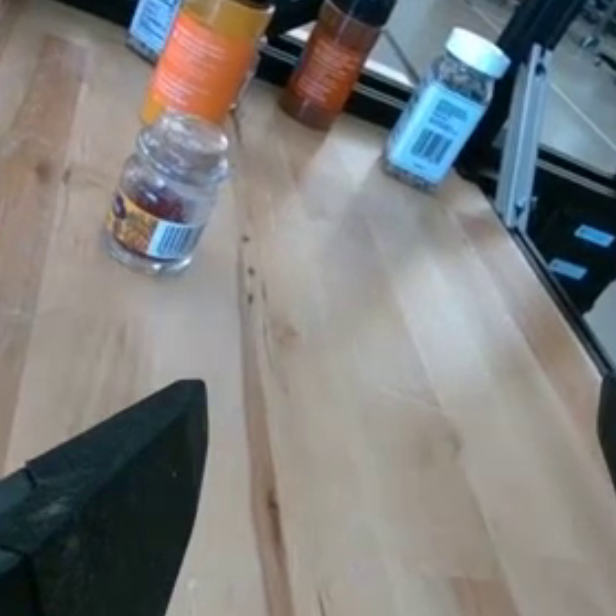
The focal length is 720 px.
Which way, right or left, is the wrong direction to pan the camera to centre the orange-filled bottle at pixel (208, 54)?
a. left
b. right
b. right
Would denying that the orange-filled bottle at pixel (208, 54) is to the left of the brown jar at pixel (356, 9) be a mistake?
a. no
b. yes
b. yes
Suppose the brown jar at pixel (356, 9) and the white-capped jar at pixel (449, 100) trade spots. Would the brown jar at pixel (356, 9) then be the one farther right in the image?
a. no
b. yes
b. yes
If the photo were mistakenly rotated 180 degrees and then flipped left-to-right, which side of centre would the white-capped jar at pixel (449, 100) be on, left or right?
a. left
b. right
b. right
